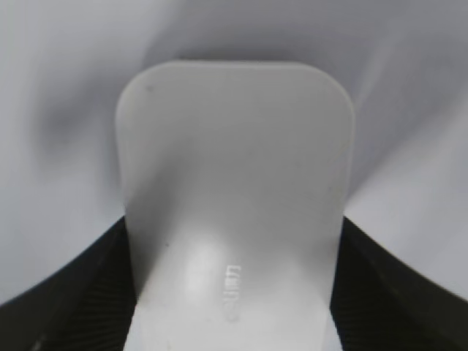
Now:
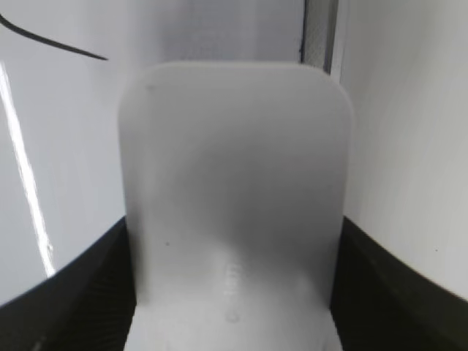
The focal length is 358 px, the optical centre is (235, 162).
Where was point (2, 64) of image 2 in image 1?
out of view
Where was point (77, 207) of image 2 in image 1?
out of view
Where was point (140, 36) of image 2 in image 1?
out of view
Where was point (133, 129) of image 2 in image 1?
moved
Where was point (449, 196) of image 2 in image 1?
out of view
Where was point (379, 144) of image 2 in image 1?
out of view
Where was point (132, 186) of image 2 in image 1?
moved
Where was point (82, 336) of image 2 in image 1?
on the gripper
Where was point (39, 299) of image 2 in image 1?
on the gripper
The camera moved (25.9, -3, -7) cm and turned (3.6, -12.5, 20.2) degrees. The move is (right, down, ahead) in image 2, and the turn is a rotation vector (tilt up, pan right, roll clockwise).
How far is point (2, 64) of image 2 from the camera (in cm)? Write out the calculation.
Same point in image 1: out of view, so can't triangulate
Estimated depth ≈ 17.3 cm
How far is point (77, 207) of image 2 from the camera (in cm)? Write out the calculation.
Same point in image 1: out of view, so can't triangulate
Estimated depth ≈ 20.0 cm
